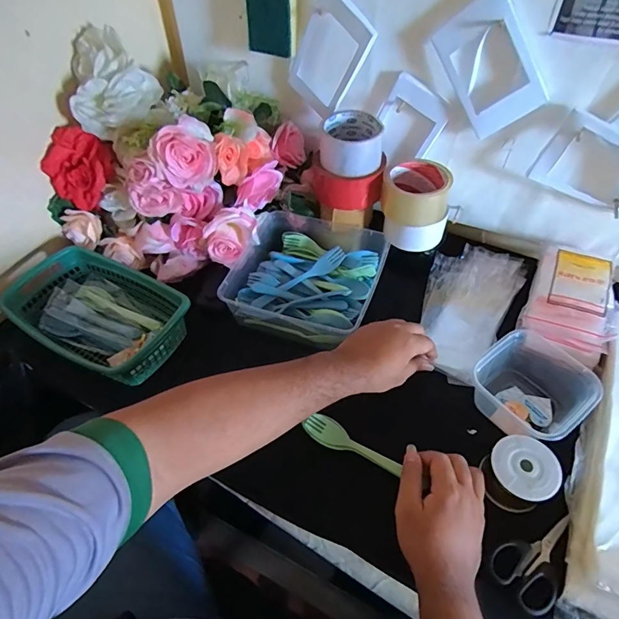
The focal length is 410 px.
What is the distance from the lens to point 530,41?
495mm

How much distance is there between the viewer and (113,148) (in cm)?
61.0

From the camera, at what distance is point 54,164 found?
2.055 feet

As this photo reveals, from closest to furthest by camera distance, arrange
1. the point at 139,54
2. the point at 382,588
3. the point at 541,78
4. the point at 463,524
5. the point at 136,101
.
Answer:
the point at 463,524, the point at 382,588, the point at 541,78, the point at 136,101, the point at 139,54

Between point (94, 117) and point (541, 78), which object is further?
point (94, 117)

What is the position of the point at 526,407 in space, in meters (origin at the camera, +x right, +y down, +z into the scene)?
(0.270, 0.123, 0.504)

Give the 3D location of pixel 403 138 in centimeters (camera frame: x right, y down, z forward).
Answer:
(14.3, -25.7, 64.5)

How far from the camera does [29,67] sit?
61.3cm

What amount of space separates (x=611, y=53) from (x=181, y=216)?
0.568 metres

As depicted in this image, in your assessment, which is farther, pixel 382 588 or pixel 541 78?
pixel 541 78

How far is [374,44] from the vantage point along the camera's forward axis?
573 millimetres

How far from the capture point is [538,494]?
0.398 m

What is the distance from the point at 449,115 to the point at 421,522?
52.1 cm

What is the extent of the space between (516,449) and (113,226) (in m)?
0.652

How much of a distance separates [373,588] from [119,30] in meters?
0.910

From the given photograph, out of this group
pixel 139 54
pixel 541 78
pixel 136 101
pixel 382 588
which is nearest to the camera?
pixel 382 588

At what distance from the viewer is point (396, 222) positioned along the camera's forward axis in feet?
1.988

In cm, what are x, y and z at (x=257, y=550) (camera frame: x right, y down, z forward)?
(-10.9, 51.1, 84.4)

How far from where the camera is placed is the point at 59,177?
0.623m

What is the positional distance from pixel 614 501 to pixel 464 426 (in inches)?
6.18

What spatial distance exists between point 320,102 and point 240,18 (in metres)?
0.159

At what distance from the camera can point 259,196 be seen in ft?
2.067

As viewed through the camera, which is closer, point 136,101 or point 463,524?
point 463,524
